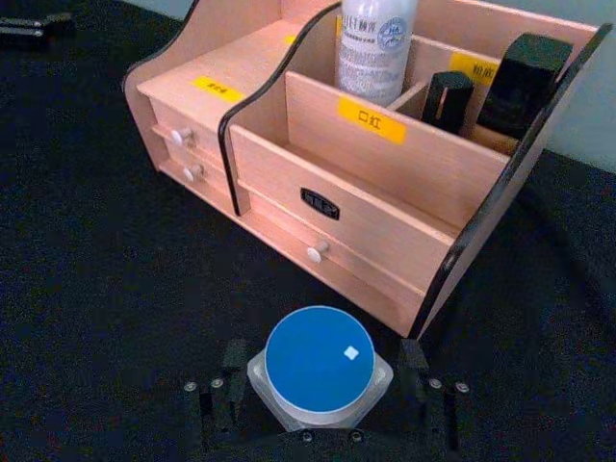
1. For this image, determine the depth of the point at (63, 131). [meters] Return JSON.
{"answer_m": 0.404}
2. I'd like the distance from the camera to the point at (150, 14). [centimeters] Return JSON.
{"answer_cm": 61.6}
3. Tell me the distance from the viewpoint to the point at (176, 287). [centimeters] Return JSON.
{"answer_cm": 27.5}
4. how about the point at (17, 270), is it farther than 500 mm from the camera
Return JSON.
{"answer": false}
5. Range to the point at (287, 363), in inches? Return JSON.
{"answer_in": 6.9}
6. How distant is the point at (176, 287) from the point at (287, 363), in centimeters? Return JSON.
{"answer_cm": 13.2}
